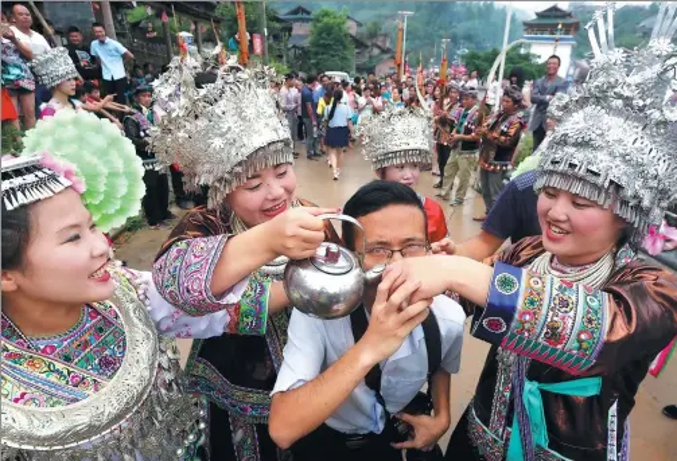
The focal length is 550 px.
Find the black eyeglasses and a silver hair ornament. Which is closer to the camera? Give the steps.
Black eyeglasses: pixel (403, 252), depth ≈ 112.9 cm
Silver hair ornament: pixel (221, 128), depth ≈ 133.2 cm
Depths: 112.9 < 133.2
Answer: black eyeglasses
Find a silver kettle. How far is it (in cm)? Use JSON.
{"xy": [329, 278], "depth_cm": 93.9}
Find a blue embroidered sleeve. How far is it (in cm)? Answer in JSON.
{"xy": [544, 319], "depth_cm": 88.6}
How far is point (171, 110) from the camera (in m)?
1.376
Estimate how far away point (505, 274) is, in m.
0.912
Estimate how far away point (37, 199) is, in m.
0.956
